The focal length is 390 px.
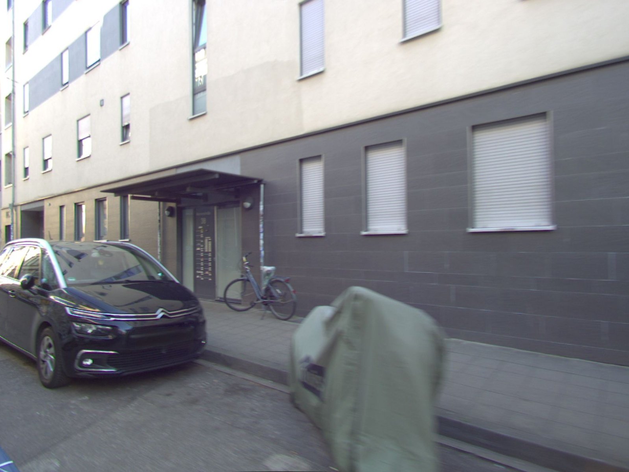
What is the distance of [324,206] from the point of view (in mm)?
6918

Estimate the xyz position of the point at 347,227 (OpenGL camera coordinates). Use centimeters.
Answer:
(53, 14, -659)

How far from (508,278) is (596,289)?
2.86ft

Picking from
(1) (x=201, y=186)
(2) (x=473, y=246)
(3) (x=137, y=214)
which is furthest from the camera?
(3) (x=137, y=214)

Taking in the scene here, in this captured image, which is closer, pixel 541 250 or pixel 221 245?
pixel 541 250

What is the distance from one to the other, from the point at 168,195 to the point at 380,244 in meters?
4.65

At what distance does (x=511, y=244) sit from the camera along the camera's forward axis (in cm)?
517

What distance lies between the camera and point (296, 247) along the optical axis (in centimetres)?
723

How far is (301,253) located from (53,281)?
13.2 ft

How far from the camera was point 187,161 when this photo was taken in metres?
9.33

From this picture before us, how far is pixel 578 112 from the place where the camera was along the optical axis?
4.76m

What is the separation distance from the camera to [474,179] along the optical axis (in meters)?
5.47

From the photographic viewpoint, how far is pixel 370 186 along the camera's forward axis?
646 cm

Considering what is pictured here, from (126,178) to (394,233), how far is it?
8.58 m

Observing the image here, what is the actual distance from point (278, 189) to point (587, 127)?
4.70 m

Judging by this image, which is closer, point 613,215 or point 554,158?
point 613,215

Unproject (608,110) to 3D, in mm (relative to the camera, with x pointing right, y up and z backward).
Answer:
(3247, 1351, -4616)

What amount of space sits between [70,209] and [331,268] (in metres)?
11.6

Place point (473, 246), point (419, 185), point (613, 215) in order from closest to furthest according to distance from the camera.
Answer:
point (613, 215), point (473, 246), point (419, 185)

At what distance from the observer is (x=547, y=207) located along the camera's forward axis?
5.02m

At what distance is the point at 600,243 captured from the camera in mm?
4627

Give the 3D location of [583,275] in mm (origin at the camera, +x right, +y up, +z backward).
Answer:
(3045, -440, -4717)

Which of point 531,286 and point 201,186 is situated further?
point 201,186
